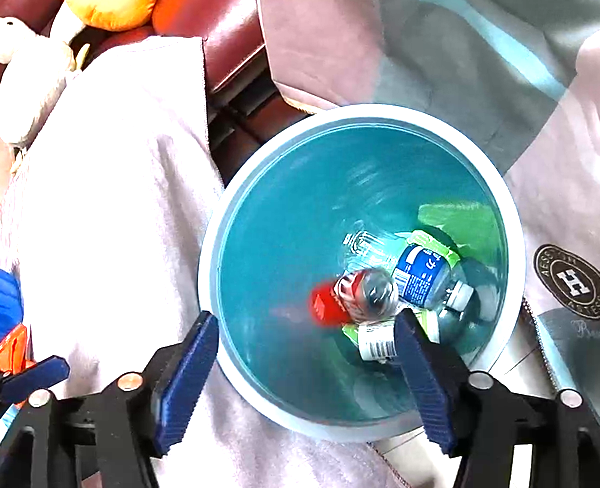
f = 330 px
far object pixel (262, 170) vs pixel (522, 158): pixel (262, 170)
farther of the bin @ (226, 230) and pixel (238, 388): the bin @ (226, 230)
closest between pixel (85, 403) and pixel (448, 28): pixel (85, 403)
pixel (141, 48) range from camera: 432 mm
